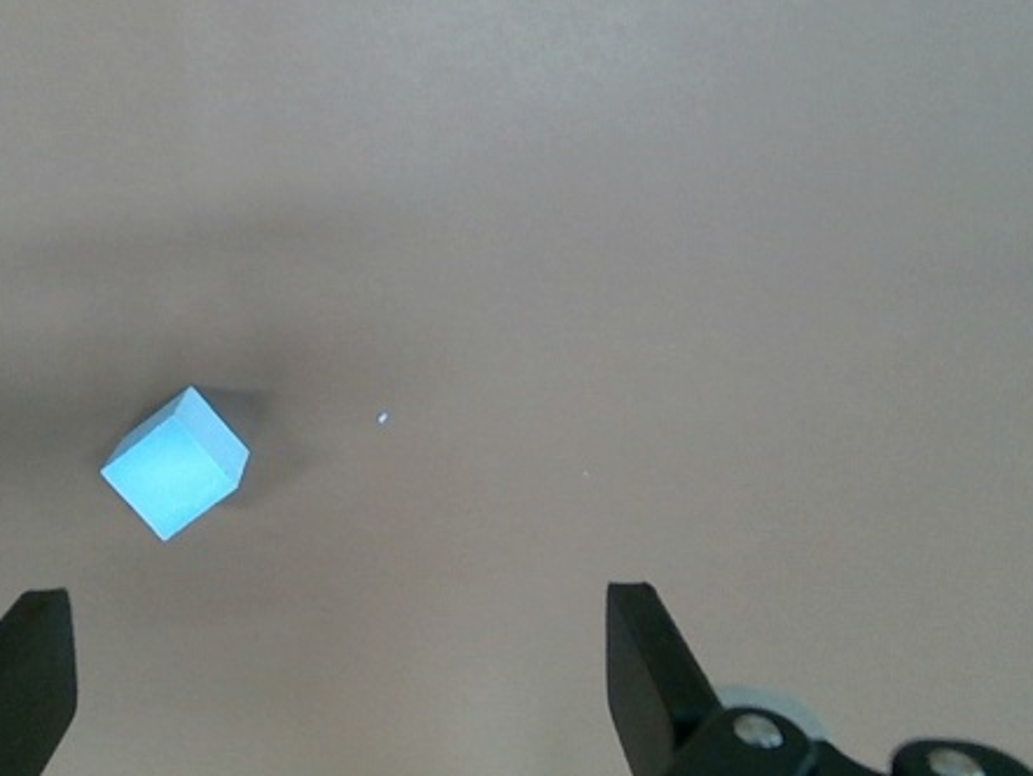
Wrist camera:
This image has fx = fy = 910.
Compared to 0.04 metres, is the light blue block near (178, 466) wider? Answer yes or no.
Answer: yes
